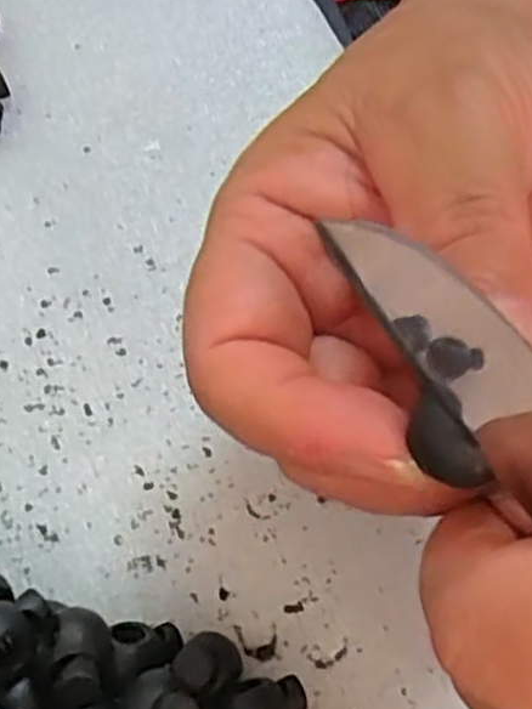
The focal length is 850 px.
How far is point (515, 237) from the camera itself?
0.13 metres

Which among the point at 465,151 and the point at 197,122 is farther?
the point at 197,122

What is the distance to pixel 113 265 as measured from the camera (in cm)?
25.1

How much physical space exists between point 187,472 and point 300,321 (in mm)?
82

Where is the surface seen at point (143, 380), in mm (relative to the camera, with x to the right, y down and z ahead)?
(-33, 7, 233)

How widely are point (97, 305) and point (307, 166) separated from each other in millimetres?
104

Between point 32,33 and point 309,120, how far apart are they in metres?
0.17

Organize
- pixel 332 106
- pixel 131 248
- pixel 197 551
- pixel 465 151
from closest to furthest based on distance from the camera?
pixel 465 151 < pixel 332 106 < pixel 197 551 < pixel 131 248

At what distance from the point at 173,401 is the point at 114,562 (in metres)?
0.04

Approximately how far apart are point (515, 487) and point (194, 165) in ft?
0.55

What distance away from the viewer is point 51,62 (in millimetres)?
288

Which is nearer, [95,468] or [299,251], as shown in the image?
[299,251]

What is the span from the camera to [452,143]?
141mm

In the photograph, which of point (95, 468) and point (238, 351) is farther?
point (95, 468)

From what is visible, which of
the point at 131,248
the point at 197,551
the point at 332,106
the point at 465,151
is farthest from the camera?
the point at 131,248

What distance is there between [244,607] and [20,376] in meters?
0.09

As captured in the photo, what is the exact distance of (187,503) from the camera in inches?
8.54

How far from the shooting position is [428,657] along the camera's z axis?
19.6 cm

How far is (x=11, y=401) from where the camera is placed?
234mm

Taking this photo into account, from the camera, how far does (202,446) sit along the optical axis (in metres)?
0.22

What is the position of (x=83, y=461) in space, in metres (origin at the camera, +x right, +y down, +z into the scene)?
(-0.047, 0.028, 0.225)

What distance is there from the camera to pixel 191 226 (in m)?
0.25

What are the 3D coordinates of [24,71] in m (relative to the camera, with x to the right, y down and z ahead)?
(-0.080, -0.095, 0.286)
